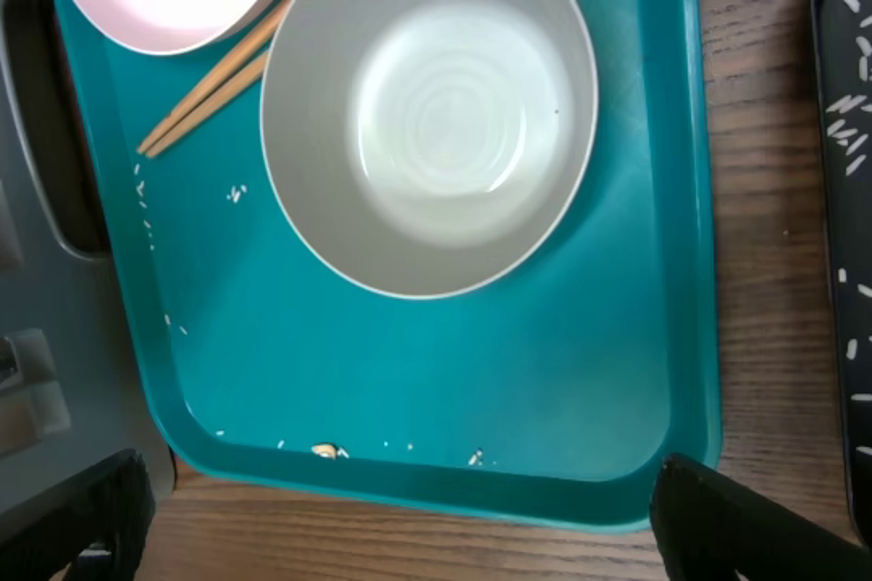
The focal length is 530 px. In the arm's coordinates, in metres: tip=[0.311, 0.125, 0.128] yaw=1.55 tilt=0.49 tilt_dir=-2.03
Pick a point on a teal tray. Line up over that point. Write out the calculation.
Teal tray: at (549, 370)
Spot straight below the gripper: (543, 308)
Offset right in the image ~ 0.005 m
Offset up in the image ~ -0.026 m
Image right, in the arm's axes = (cos(yaw), sin(yaw)) = (cos(1.55), sin(1.55)) = (0.021, 1.000)
Image up, in the arm's axes = (-sin(yaw), cos(yaw)) = (-1.000, 0.021)
Move = offset right * image right + offset up * image up = 0.005 * (0.021, 1.000) + (-0.026) * (-1.000, 0.021) = (0.026, 0.004) m
Goal = tip + move = (0.311, 0.125) + (0.026, 0.004) = (0.337, 0.129) m
Distance to move = sqrt(0.026**2 + 0.004**2) = 0.026 m
Lined up already (within 0.02 m)? 0.026 >= 0.02, so no
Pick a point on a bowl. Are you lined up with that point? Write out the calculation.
Bowl: at (430, 96)
Spot straight below the gripper: (543, 308)
Offset right in the image ~ -0.049 m
Offset up in the image ~ 0.083 m
Image right, in the arm's axes = (cos(yaw), sin(yaw)) = (cos(1.55), sin(1.55)) = (0.021, 1.000)
Image up, in the arm's axes = (-sin(yaw), cos(yaw)) = (-1.000, 0.021)
Move = offset right * image right + offset up * image up = -0.049 * (0.021, 1.000) + 0.083 * (-1.000, 0.021) = (-0.084, -0.047) m
Goal = tip + move = (0.311, 0.125) + (-0.084, -0.047) = (0.227, 0.078) m
Distance to move = sqrt((-0.084)**2 + (-0.047)**2) = 0.096 m
Lined up (within 0.02 m)? 0.096 >= 0.02, so no
